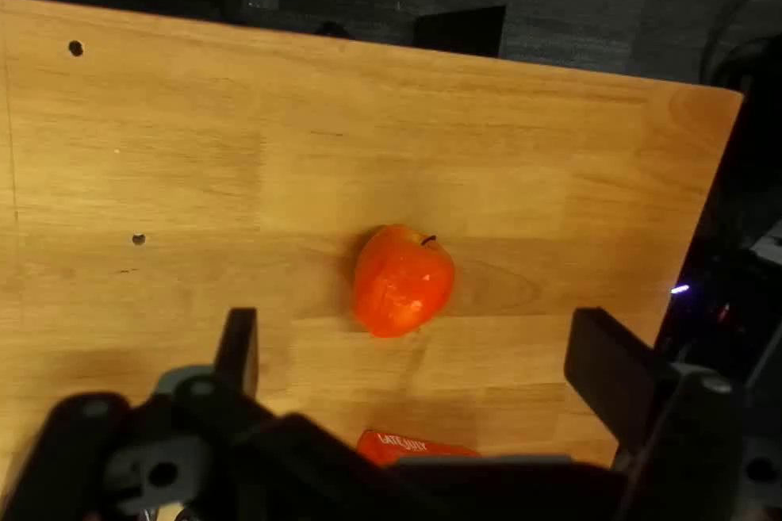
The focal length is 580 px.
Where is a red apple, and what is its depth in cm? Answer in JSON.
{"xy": [397, 290], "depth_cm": 42.3}
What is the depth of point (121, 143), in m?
0.397
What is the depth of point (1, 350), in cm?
42.6
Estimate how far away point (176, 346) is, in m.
0.462
